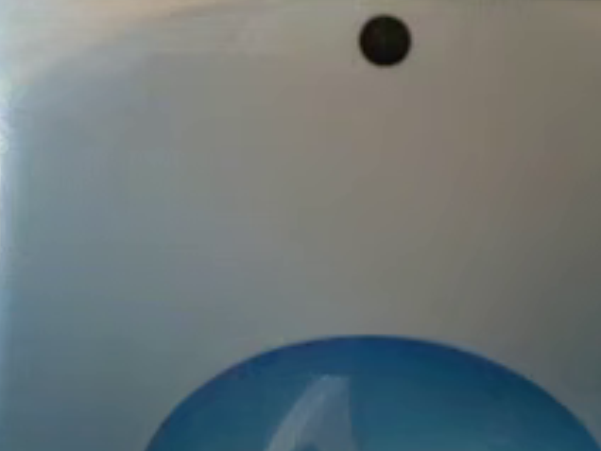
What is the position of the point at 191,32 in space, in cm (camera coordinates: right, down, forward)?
(-0.7, -1.3, 6.3)

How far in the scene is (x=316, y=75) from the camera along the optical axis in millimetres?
63

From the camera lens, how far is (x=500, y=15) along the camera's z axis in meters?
0.061

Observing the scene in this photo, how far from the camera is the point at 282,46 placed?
63 mm

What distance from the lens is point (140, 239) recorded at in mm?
68

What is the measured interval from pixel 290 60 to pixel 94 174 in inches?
0.63

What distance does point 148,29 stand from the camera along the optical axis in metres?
0.063

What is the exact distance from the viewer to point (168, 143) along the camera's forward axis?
0.215ft

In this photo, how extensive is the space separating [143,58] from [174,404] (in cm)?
2.7

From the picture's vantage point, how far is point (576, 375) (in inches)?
2.69

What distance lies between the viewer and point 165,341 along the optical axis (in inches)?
2.80

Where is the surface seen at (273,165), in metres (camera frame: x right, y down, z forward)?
(-0.002, -0.004, 0.065)

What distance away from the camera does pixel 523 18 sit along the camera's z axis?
61mm

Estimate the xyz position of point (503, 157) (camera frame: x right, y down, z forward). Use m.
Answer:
(0.014, -0.005, 0.063)
